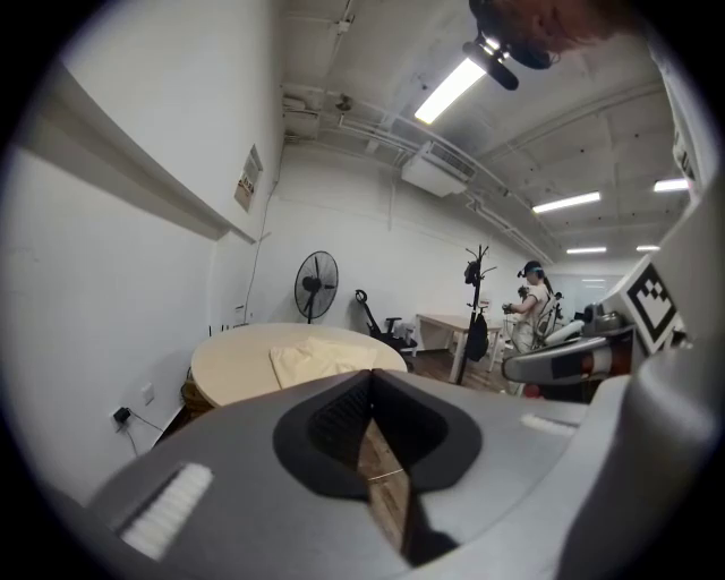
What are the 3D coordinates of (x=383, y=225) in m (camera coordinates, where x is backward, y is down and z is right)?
(-2.517, -0.937, 0.244)

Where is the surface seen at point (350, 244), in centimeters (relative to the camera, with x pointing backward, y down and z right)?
(-235.4, -60.7, -23.8)

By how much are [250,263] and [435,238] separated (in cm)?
288.8

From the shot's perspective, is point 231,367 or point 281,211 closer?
point 231,367

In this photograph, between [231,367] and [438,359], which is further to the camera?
[438,359]

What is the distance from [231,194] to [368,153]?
7.182ft

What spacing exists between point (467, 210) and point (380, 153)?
214.6 cm

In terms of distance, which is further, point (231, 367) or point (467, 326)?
point (467, 326)

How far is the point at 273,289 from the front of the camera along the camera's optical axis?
2.011 metres

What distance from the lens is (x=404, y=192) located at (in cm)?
262.8

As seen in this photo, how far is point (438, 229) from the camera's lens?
9.469 feet

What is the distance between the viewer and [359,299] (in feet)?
7.180

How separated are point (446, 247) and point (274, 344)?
10.202ft

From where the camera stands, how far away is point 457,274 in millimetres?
3065

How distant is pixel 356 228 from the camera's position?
2.377 m

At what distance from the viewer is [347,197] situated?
2.311 m

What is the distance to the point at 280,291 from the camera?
2043 mm
